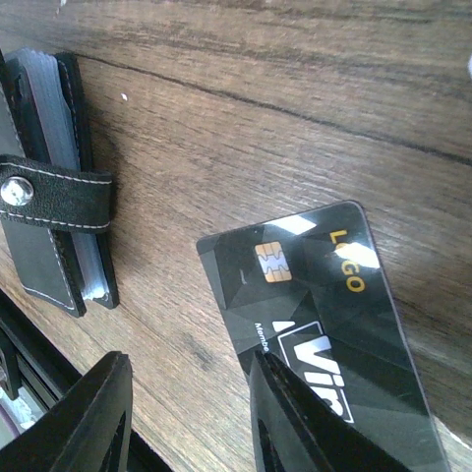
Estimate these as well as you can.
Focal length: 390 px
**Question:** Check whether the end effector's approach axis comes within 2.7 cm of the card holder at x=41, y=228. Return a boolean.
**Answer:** False

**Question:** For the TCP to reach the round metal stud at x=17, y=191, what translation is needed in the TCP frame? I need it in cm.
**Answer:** 5.4 cm to the left; 3.4 cm up; 4.2 cm forward.

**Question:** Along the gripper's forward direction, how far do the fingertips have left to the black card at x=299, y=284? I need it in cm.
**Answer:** 1.4 cm.

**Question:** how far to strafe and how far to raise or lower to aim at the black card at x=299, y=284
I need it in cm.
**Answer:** 2.8 cm to the right; 1.8 cm up.

